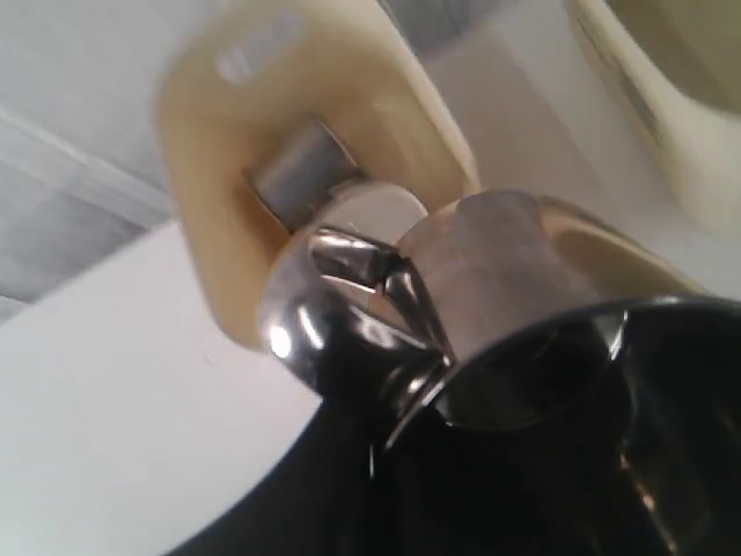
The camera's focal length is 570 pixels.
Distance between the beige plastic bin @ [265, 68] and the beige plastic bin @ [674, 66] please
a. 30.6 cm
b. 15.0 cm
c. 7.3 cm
a
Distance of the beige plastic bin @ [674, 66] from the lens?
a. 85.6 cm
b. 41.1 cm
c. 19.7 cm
b
